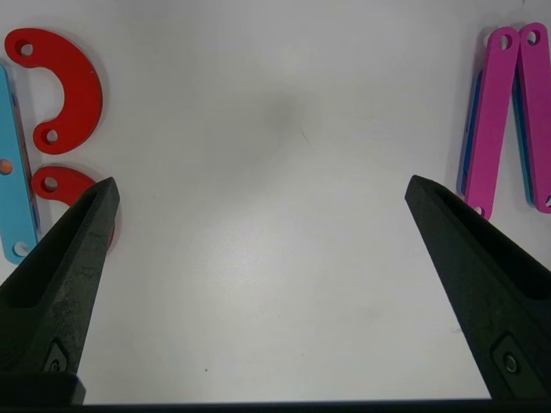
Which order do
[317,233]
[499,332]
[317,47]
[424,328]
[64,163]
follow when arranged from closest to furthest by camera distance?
[499,332]
[64,163]
[317,47]
[317,233]
[424,328]

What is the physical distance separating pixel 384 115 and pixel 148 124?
0.507 feet

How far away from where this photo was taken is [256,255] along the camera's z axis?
253 millimetres

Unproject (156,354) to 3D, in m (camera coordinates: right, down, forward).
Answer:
(-0.083, 0.103, 0.250)

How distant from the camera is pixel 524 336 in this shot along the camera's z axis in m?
0.078

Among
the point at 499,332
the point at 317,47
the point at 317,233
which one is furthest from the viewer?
the point at 317,233

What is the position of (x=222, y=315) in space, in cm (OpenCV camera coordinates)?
(-3.7, 7.6, 25.5)

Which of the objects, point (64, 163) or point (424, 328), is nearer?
point (64, 163)

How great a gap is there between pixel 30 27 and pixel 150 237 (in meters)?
0.144

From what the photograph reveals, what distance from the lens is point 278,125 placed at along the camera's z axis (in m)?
0.242

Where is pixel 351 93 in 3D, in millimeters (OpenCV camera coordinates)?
(49, -74, 248)

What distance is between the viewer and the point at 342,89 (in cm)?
24.6

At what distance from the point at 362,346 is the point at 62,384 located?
0.258m

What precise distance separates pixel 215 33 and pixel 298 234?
0.140m

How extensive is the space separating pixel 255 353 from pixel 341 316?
0.067m

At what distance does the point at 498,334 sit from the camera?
86 mm

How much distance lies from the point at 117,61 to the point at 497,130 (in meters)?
0.250

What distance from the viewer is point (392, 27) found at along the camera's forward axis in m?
0.247

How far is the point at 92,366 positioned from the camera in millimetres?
242

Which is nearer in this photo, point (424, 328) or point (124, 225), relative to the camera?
point (124, 225)

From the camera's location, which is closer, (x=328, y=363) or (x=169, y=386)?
(x=169, y=386)

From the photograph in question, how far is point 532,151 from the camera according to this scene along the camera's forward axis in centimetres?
27.1

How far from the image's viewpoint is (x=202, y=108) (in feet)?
0.754
